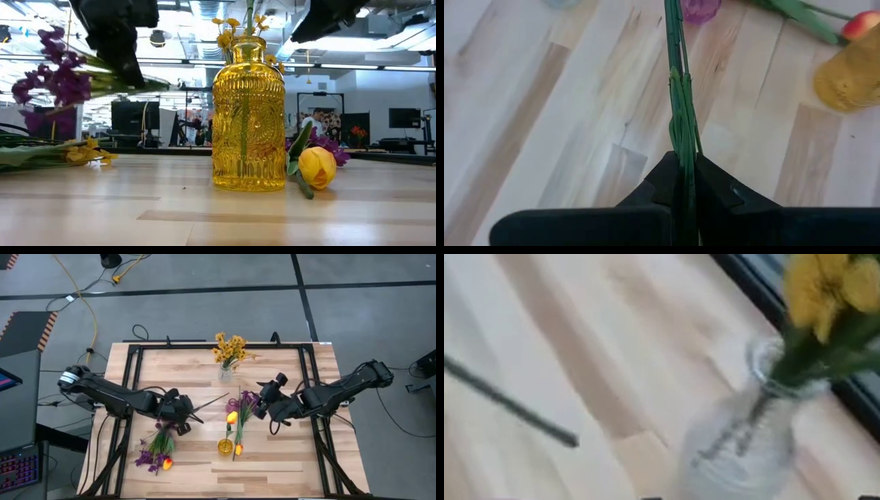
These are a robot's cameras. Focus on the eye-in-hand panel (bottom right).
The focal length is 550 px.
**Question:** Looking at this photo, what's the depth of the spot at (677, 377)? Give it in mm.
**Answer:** approx. 480 millimeters

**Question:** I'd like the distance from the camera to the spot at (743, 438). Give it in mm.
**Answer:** approx. 328 millimeters

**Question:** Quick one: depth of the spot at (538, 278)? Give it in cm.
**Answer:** approx. 52.8 centimeters

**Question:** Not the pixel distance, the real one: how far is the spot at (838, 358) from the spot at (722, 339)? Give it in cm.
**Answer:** approx. 26.2 centimeters

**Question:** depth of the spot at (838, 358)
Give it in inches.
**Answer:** approx. 10.8 inches

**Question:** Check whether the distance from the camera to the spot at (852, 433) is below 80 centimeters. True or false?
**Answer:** true

